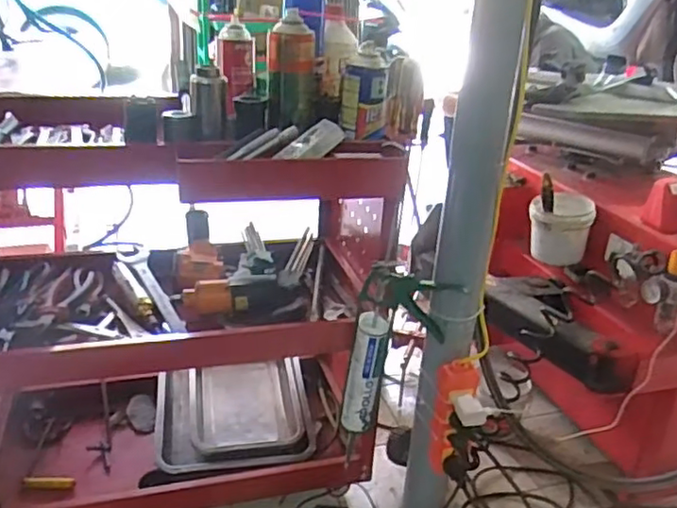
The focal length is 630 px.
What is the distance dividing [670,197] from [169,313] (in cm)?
87.0

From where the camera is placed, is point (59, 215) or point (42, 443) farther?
point (59, 215)

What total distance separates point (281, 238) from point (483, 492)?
634 mm

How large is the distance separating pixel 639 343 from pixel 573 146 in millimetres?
490

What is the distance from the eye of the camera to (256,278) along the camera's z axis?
1085 millimetres

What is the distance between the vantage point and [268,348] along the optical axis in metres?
1.325

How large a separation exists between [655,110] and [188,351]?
3.532 ft

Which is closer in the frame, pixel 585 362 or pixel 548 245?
pixel 585 362

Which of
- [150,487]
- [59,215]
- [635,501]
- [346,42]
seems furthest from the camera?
[59,215]

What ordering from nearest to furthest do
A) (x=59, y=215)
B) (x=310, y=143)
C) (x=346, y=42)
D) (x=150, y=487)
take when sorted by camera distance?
1. (x=310, y=143)
2. (x=346, y=42)
3. (x=150, y=487)
4. (x=59, y=215)

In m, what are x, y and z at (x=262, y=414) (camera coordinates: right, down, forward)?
(-0.147, 0.312, 1.232)

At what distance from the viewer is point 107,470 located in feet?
3.703

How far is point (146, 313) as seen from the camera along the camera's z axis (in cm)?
104.2

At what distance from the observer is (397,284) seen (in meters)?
0.937

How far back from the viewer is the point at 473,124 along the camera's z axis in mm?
847

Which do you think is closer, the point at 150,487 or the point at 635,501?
the point at 150,487

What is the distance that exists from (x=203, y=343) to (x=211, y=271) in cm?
22.6

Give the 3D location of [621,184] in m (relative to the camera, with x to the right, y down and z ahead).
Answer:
(0.614, -0.150, 1.368)

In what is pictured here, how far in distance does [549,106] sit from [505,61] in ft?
1.624

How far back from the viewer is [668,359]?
1.122 m

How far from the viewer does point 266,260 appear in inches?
44.97

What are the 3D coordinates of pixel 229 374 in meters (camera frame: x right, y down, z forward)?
(-0.227, 0.252, 1.320)

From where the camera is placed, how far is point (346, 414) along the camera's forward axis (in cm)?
103.8
